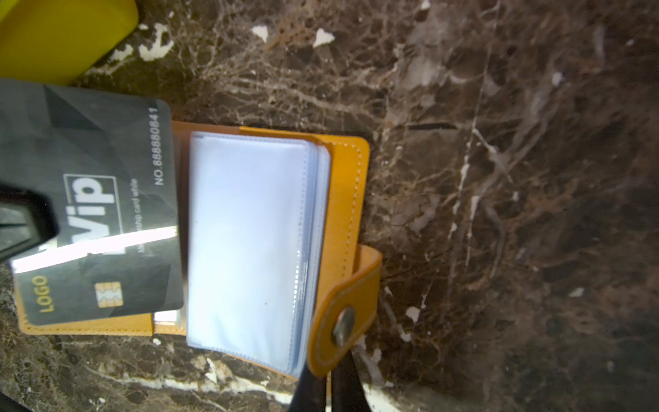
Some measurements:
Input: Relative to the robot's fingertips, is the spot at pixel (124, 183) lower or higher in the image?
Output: Higher.
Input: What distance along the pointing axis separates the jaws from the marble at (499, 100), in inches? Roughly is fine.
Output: 1 in.
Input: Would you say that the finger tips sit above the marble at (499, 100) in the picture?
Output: No.
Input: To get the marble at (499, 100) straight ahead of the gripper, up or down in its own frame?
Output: Up.
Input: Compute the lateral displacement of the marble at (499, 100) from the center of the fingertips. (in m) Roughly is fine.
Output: Right: 0.06 m.
